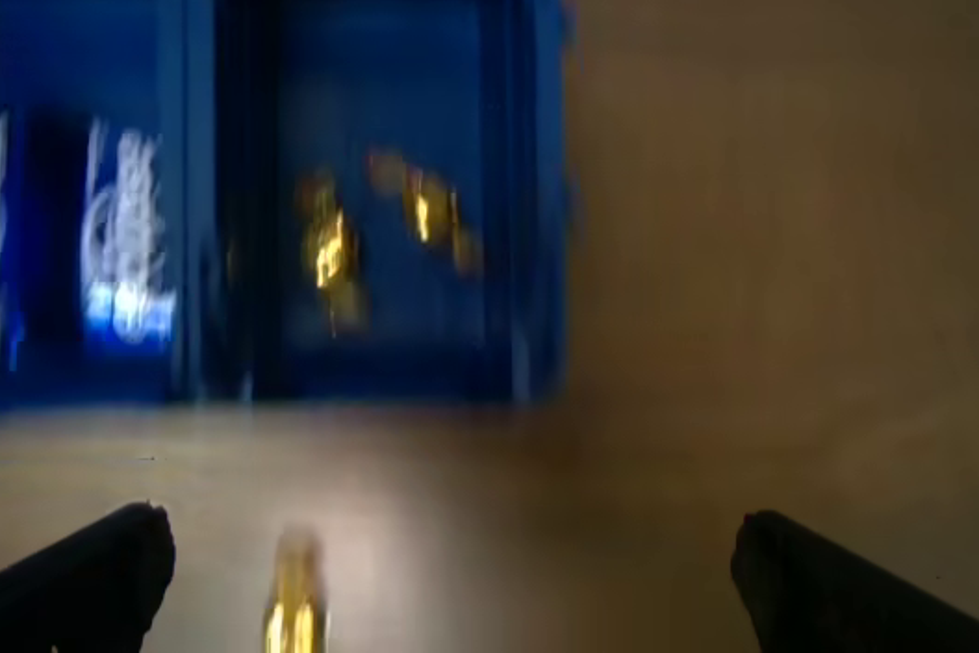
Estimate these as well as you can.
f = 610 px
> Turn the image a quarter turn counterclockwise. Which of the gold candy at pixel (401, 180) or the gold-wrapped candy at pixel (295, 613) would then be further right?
the gold-wrapped candy
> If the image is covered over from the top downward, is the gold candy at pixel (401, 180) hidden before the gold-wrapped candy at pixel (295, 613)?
yes
